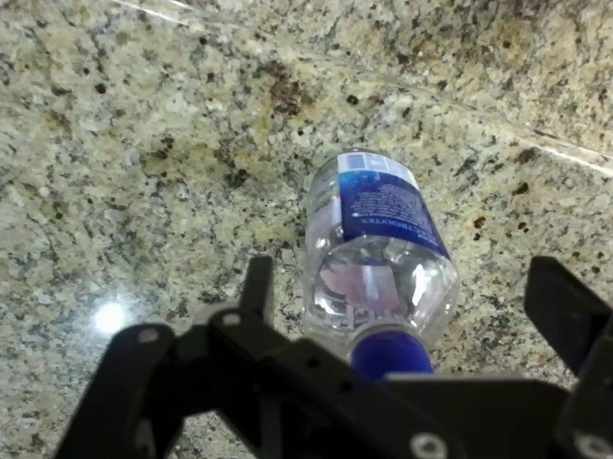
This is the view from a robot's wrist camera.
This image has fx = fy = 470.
### Next: pixel (x=340, y=345) or pixel (x=234, y=72), which is closer to the camera?
Pixel (x=340, y=345) is closer.

### Assess if pixel (x=128, y=26) is at a larger distance from the camera than pixel (x=520, y=204). Answer yes or no.
No.

### So is pixel (x=515, y=182) further from the camera than 0.19 metres, would you say? Answer yes or no.
Yes.

